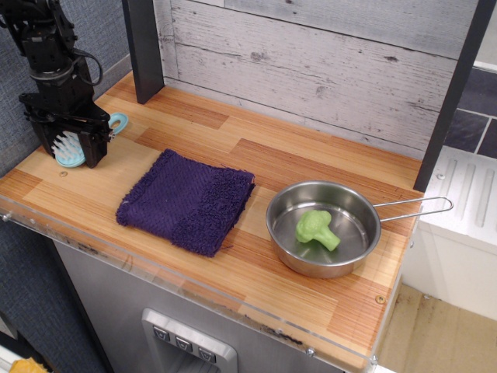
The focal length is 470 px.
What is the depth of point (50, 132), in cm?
50.1
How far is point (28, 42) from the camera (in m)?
0.41
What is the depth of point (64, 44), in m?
0.42
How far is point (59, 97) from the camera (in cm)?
44.9
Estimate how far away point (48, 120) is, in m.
0.49
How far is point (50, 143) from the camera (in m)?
0.51
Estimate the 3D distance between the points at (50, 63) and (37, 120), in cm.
8.0
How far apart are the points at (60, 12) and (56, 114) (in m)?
0.10
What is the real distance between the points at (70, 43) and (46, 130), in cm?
10.6
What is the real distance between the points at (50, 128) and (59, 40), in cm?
10.9
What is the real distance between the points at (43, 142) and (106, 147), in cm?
6.5
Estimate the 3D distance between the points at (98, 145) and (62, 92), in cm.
7.3
